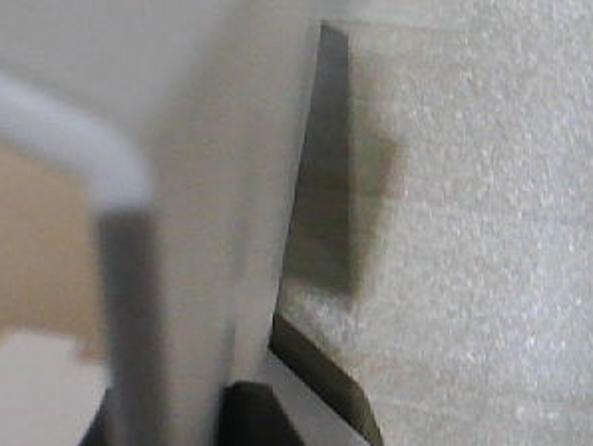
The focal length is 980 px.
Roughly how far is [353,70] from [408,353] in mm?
218

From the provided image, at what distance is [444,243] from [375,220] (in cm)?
5.4

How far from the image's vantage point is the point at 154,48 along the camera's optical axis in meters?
0.077

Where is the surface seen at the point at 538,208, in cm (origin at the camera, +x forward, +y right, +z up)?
(73.3, 17.2, 1.1)

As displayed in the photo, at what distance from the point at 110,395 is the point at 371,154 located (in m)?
0.669

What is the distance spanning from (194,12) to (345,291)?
69.0cm

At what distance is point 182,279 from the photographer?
0.078 meters

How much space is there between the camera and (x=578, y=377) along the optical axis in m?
0.742

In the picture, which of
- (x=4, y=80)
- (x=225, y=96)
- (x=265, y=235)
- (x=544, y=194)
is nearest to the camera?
(x=4, y=80)

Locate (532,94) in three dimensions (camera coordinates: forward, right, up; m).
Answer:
(0.723, 0.166, 0.092)

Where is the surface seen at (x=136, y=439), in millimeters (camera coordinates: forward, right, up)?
(99, -16, -22)

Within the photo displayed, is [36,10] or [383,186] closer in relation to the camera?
[36,10]

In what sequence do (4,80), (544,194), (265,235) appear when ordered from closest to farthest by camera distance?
(4,80)
(265,235)
(544,194)

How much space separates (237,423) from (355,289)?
2.192 feet

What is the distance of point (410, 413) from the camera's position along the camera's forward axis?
0.773 m

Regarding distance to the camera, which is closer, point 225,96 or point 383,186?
point 225,96

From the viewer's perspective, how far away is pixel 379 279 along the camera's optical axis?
2.509 feet

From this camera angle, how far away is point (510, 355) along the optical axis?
750mm

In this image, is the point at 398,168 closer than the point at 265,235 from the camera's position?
No

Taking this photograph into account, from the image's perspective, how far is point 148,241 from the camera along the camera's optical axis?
0.217ft

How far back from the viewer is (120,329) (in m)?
0.070

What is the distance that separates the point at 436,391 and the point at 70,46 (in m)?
0.718

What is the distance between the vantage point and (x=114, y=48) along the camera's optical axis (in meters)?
0.074
